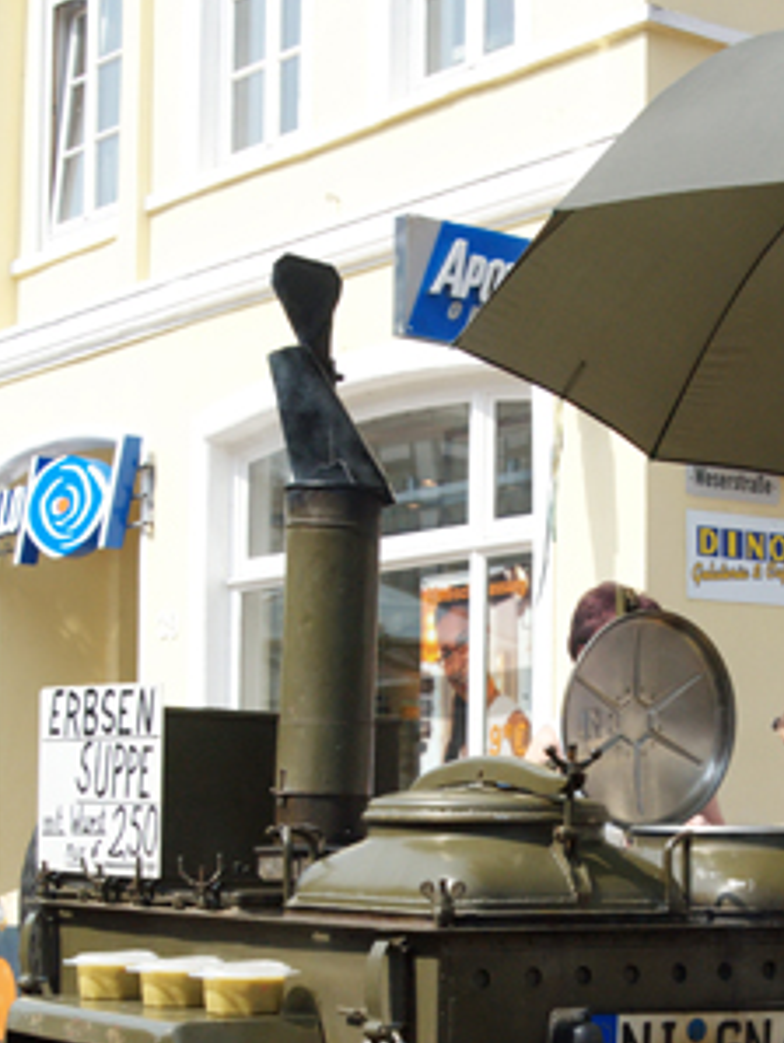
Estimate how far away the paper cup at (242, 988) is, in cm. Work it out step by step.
Opposite edges: (202, 972), (295, 972)
Physical size: about 15.6 cm
Size in pixels = 295 - 202 = 93 px
Focal length: about 2250 px
Distance from the camera = focal length * physical size / size in pixels = 2250 * 15.6 / 93 = 377.4 cm
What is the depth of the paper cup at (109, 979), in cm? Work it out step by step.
Opposite edges: (73, 956), (156, 956)
Physical size: about 15.2 cm
Size in pixels = 156 - 73 = 83 px
Distance from the camera = focal length * physical size / size in pixels = 2250 * 15.2 / 83 = 412.0 cm
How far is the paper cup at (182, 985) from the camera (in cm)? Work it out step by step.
Opposite edges: (141, 964), (214, 964)
Physical size: about 12.8 cm
Size in pixels = 214 - 141 = 73 px
Distance from the camera = focal length * physical size / size in pixels = 2250 * 12.8 / 73 = 394.5 cm
